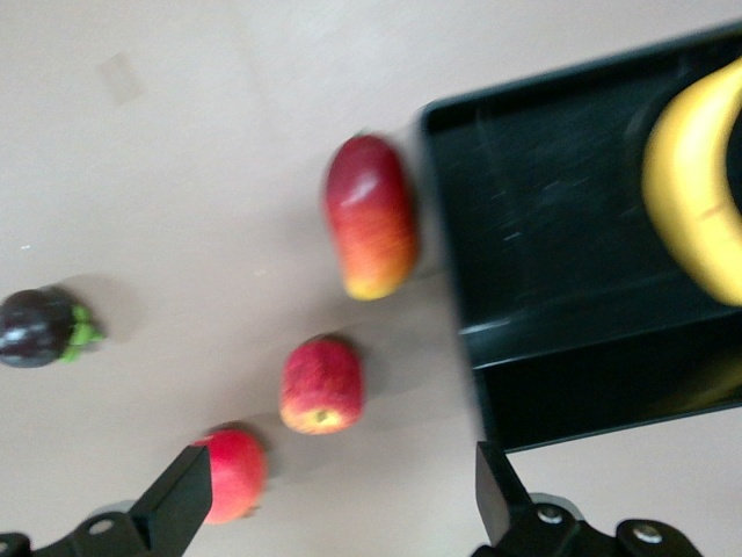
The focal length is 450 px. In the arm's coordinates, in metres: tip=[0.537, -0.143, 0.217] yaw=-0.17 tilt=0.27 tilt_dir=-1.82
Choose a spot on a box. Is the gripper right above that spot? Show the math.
Box: pixel (557, 245)
Spot straight below the gripper: (364, 284)
Gap right in the image ≈ 0.155 m
Gap up in the image ≈ 0.012 m
Image right, in the arm's axes = (cos(yaw), sin(yaw)) = (cos(-0.17), sin(-0.17)) = (0.986, -0.169)
Image up, in the arm's axes = (-sin(yaw), cos(yaw)) = (0.169, 0.986)
Move = gap right * image right + gap up * image up = 0.155 * (0.986, -0.169) + 0.012 * (0.169, 0.986) = (0.155, -0.014) m
Target = tip + move = (0.537, -0.143) + (0.155, -0.014) = (0.692, -0.157) m
Length of the move = sqrt(0.155^2 + (-0.014)^2) = 0.156 m
Lined up (within 0.02 m)? 0.156 >= 0.02, so no
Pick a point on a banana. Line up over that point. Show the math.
Banana: pixel (697, 196)
Spot straight below the gripper: (364, 284)
Gap right in the image ≈ 0.238 m
Gap up in the image ≈ 0.057 m
Image right, in the arm's axes = (cos(yaw), sin(yaw)) = (cos(-0.17), sin(-0.17)) = (0.986, -0.169)
Image up, in the arm's axes = (-sin(yaw), cos(yaw)) = (0.169, 0.986)
Move = gap right * image right + gap up * image up = 0.238 * (0.986, -0.169) + 0.057 * (0.169, 0.986) = (0.244, 0.016) m
Target = tip + move = (0.537, -0.143) + (0.244, 0.016) = (0.781, -0.127) m
Length of the move = sqrt(0.244^2 + 0.016^2) = 0.245 m
Lined up to begin with (within 0.02 m)? 0.245 >= 0.02, so no
